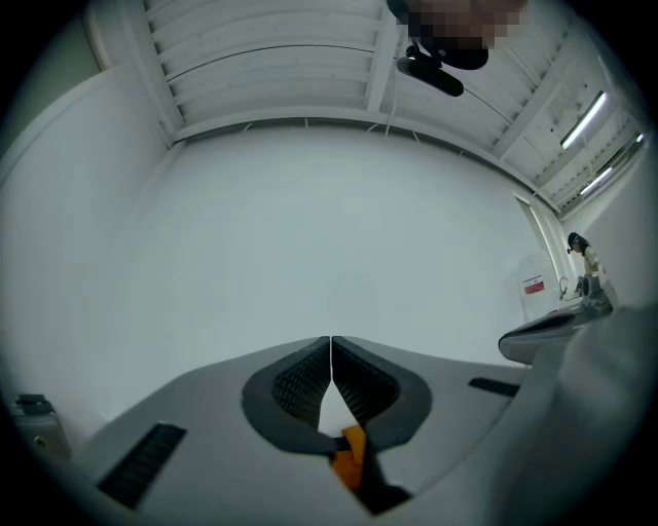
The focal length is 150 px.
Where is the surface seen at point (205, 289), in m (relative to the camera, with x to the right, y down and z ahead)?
(-0.526, 0.111, 0.546)

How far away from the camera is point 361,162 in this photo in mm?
949

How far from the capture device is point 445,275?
68.2 cm

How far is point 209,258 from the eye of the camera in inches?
23.55

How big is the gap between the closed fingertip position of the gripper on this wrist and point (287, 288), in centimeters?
51.7

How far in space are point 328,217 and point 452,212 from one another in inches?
33.90

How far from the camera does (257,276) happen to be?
23.48 inches

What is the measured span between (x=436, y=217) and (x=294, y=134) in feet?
4.09

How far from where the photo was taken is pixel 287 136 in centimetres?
102.4

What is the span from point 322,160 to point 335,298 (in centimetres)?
88.3

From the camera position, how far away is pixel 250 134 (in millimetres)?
1025

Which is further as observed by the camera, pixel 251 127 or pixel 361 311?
pixel 251 127

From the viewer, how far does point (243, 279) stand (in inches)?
22.99

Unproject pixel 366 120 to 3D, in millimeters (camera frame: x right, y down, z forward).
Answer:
(322, -1253, 1059)

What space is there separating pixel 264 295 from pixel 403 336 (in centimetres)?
58.0

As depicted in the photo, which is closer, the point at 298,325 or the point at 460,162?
the point at 298,325

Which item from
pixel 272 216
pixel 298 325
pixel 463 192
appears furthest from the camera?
pixel 463 192

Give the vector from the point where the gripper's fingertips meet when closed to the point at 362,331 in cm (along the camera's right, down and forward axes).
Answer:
(11.7, 21.0, 44.9)

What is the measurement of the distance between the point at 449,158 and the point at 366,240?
1478 mm

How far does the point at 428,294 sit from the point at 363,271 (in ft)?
1.07

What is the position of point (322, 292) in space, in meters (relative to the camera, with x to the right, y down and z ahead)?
(-0.030, 0.116, 0.603)

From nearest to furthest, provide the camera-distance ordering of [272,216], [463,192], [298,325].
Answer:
[298,325] < [272,216] < [463,192]

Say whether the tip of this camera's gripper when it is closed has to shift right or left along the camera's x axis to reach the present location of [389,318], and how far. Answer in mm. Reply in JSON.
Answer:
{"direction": "right", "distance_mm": 232}

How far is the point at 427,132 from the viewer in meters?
1.08

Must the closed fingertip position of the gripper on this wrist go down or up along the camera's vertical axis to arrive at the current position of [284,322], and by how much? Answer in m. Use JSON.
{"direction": "down", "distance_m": 0.168}

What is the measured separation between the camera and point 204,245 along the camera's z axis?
2.025ft

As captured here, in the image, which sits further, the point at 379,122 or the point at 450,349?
the point at 379,122
